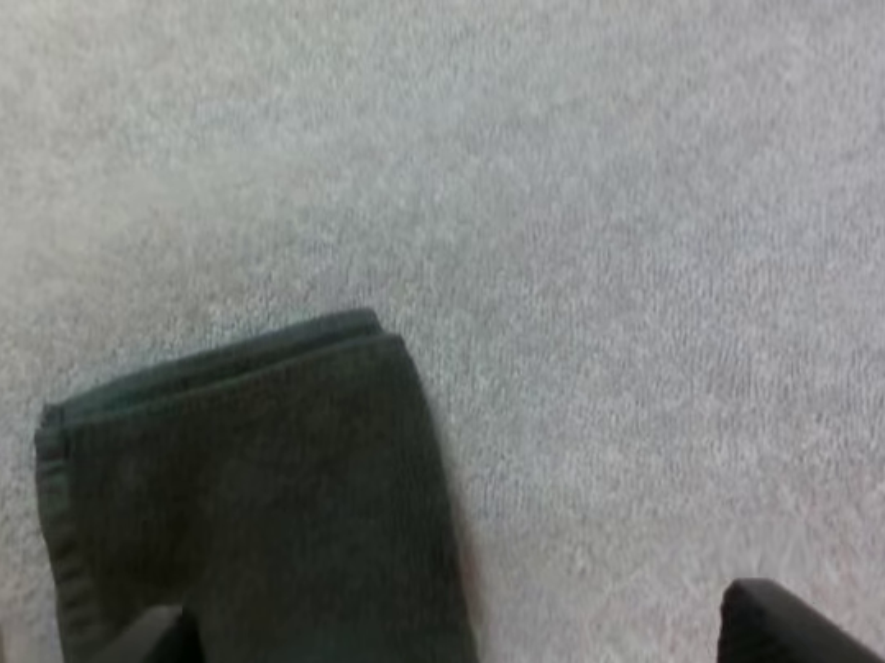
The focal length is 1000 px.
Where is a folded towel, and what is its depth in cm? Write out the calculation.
Position in the image: (263, 527)
Edge pixels: (57, 603), (455, 525)
Size in the image = sqrt((455 - 57)^2 + (603 - 525)^2) = 406 px
Actual size: about 13.7 cm
Depth = focal length * actual size / size in the image = 1000 * 13.7 / 406 = 33.7 cm
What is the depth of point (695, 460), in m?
0.342
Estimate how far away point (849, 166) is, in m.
0.348
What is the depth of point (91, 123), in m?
0.399
